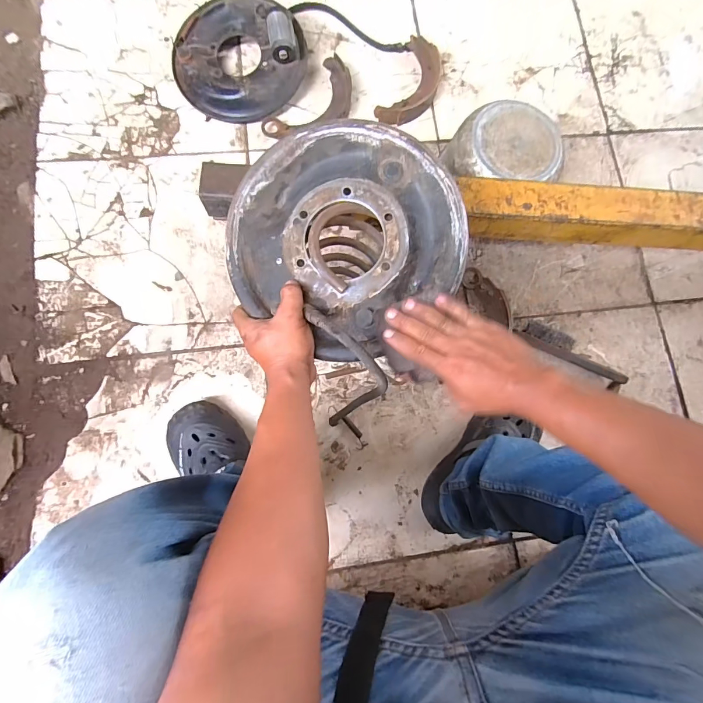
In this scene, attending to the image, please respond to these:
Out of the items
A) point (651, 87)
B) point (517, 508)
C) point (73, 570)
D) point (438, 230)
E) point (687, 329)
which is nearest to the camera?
point (73, 570)

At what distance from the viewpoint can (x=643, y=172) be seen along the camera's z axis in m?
0.836

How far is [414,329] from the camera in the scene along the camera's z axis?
15.89 inches

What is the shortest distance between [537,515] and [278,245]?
0.450 metres

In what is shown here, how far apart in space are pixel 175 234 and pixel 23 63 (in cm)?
46.6

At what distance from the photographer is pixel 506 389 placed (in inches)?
14.24

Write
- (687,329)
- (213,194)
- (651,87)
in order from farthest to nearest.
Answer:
(651,87) > (687,329) > (213,194)

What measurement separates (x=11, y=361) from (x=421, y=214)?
2.412ft

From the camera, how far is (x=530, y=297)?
2.527 feet

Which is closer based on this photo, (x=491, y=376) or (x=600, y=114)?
(x=491, y=376)

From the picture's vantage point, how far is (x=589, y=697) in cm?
28.2

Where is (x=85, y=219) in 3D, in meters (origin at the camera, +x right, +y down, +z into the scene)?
(-0.502, -0.250, 0.717)

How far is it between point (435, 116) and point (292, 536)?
0.871 metres

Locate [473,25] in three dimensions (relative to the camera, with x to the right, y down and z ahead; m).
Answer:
(0.276, -0.738, 0.860)

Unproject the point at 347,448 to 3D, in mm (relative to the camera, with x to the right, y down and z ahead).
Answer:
(-7, 175, 682)

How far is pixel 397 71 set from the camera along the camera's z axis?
0.824 metres

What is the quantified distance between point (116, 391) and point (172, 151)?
48.1cm

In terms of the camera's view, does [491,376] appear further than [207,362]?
No

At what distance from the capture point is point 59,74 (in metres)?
0.754

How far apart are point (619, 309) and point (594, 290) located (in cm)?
6.8

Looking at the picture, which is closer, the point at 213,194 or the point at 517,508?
the point at 517,508

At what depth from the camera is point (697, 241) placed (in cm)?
67.9

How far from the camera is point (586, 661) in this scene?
29.1 centimetres
